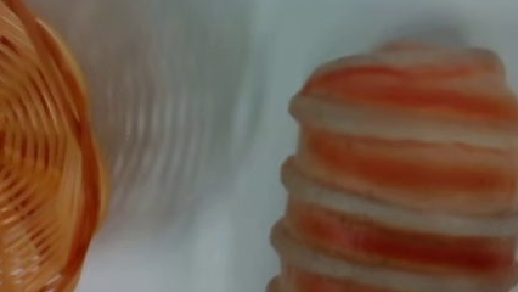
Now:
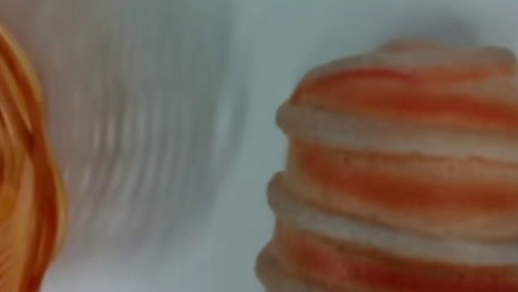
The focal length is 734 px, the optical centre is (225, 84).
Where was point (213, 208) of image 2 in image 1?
[231, 188]
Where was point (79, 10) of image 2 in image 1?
[112, 11]
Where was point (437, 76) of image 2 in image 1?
[427, 73]
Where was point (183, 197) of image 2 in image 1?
[204, 178]
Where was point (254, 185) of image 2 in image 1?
[268, 168]
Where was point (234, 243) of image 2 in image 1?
[250, 219]
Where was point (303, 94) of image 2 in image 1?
[311, 88]
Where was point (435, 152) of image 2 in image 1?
[425, 139]
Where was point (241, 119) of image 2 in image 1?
[257, 109]
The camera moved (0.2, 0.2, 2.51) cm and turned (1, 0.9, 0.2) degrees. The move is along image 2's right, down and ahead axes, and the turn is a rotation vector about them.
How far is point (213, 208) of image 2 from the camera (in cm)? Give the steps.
Match in image 1: (231, 188)
Lens distortion: small
Corrected for the turn = (231, 188) rotated by (-1, -0.9, -0.2) degrees = (220, 201)
Parallax in x = 220 - 213 = 7 px, too small to triangulate
Estimated depth ≈ 20.3 cm
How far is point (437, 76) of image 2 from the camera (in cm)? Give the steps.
Match in image 1: (427, 73)
Lens distortion: small
Corrected for the turn = (427, 73) rotated by (-1, -0.9, -0.2) degrees = (415, 85)
Parallax in x = 415 - 437 = -22 px
Pixels from centre = 415 - 225 = 190 px
Depth = (focal length × move right - pixels from centre × move ahead) / parallax = (734 × 0.2 - 190 × 2.51) / (-22) = (146.8 - 476.9) / (-22) = -330.1 / (-22) = 15.0 cm
